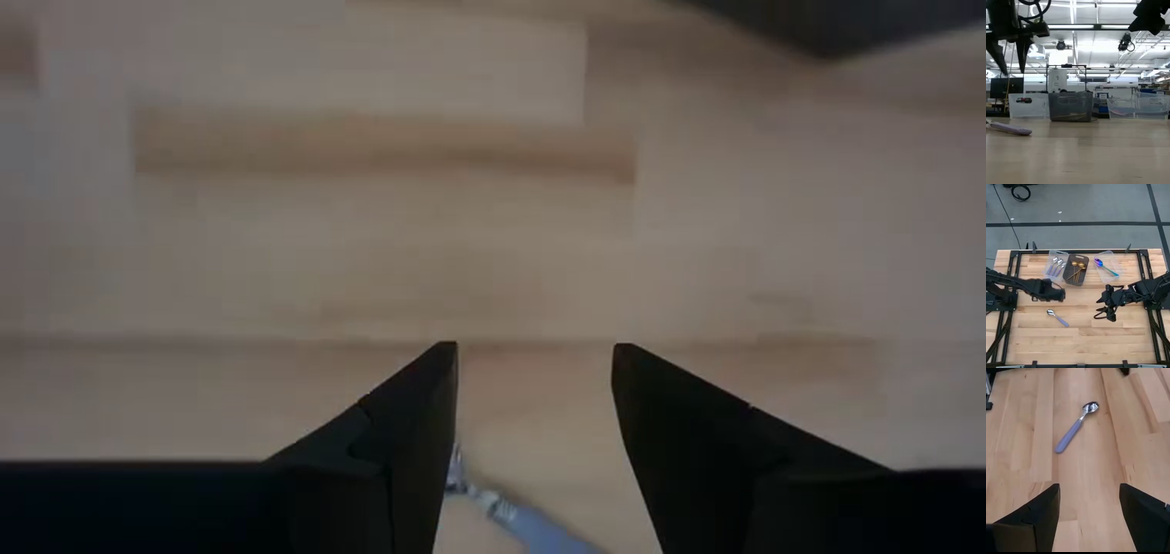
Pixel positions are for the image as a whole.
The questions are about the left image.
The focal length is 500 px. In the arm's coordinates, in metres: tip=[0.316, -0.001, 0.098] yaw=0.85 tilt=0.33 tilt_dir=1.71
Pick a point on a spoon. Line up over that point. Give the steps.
Spoon: at (496, 510)
Going straight down, the gripper lands at: (464, 301)
Gap right in the image ~ 0.014 m
Gap up in the image ~ -0.096 m
Image right, in the arm's axes = (cos(yaw), sin(yaw)) = (cos(0.85), sin(0.85)) = (0.660, 0.751)
Image up, in the arm's axes = (-sin(yaw), cos(yaw)) = (-0.751, 0.660)
Move = gap right * image right + gap up * image up = 0.014 * (0.660, 0.751) + (-0.096) * (-0.751, 0.660) = (0.081, -0.053) m
Target = tip + move = (0.316, -0.001) + (0.081, -0.053) = (0.397, -0.054) m
Distance to move = sqrt(0.081**2 + (-0.053)**2) = 0.097 m
Lined up to begin with (within 0.02 m)? 0.097 >= 0.02, so no
